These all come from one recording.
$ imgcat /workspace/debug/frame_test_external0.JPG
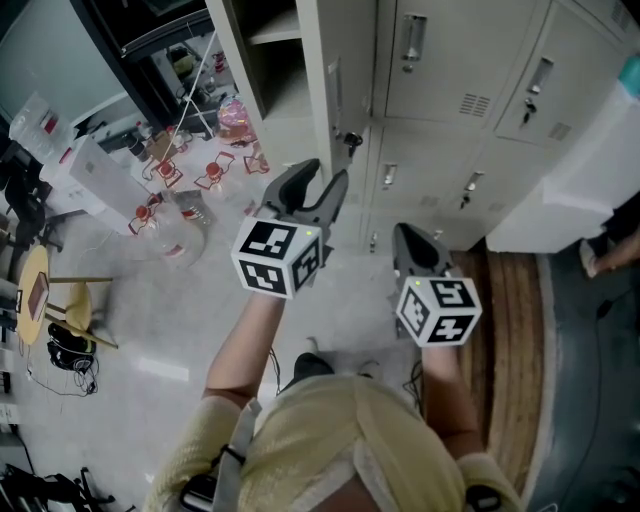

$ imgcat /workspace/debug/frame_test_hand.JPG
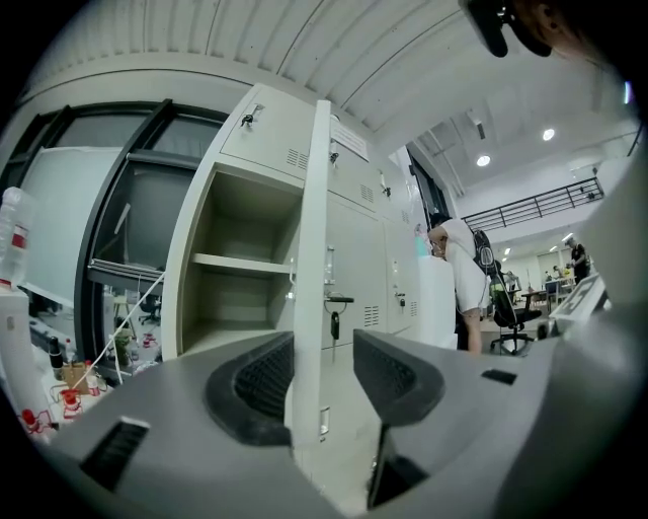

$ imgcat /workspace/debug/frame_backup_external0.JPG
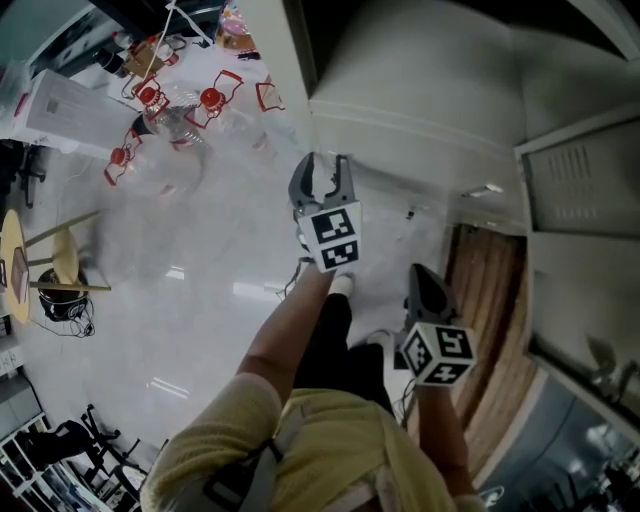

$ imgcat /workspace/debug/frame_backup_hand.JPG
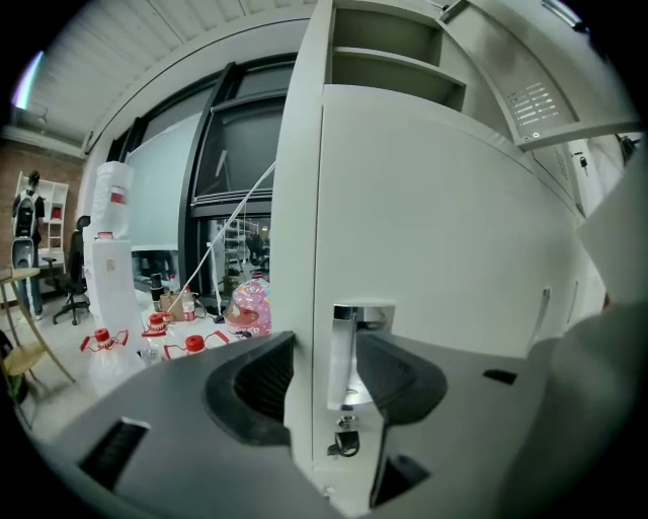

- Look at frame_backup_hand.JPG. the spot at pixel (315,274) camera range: 104 mm.
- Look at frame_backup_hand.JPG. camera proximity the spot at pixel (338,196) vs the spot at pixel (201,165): The spot at pixel (338,196).
